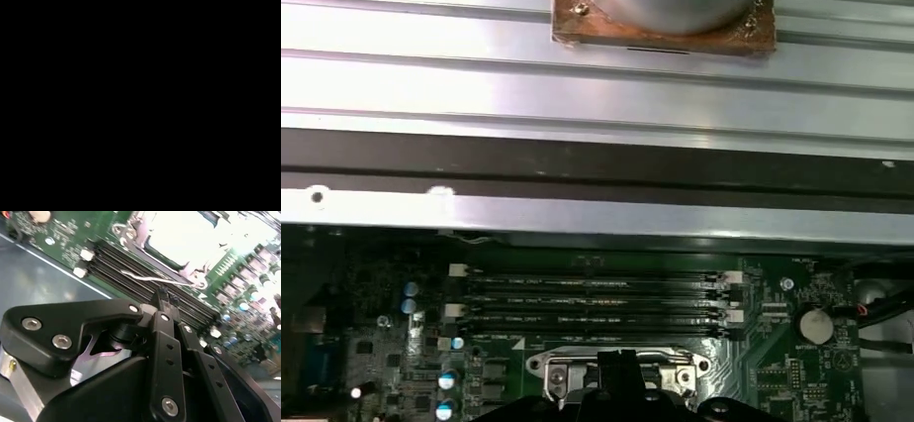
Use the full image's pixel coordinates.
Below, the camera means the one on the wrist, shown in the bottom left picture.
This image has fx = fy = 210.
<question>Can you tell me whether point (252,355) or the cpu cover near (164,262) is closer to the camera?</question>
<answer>the cpu cover near (164,262)</answer>
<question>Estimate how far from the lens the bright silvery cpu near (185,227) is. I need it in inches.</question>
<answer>6.7 in</answer>
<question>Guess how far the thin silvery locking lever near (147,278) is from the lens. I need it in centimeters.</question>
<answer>20.9 cm</answer>
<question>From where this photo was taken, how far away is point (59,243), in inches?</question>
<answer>8.1 in</answer>
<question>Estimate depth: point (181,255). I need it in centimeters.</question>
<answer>18.3 cm</answer>
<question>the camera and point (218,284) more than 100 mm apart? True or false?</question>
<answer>true</answer>
